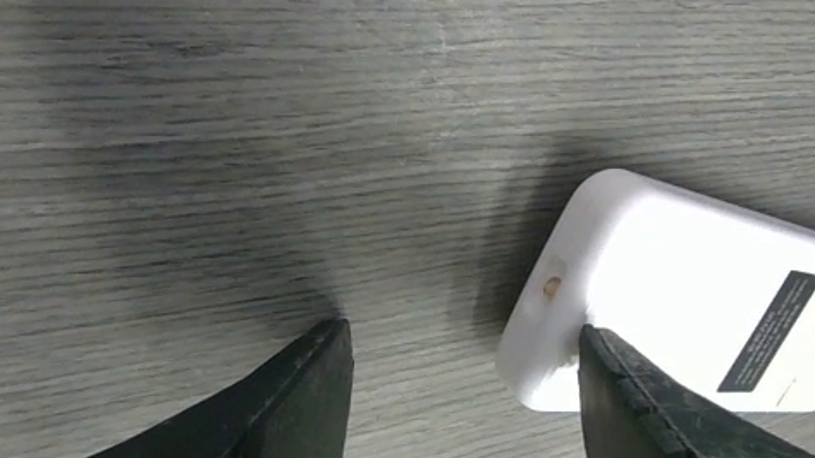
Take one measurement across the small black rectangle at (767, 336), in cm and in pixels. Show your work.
Actual span ≈ 3.6 cm
Edges: (733, 392), (807, 274)
Apparent span = √((807 − 733)² + (392 − 274)²) = 139 px
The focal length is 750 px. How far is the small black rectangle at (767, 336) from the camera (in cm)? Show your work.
Distance = focal length × actual span / apparent span = 750 × 3.6 / 139 = 19.4 cm
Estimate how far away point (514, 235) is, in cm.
16.0
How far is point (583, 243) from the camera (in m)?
0.149
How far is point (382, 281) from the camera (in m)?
0.150
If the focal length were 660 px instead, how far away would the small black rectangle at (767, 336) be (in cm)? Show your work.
Distance = focal length × actual span / apparent span = 660 × 3.6 / 139 = 17.1 cm
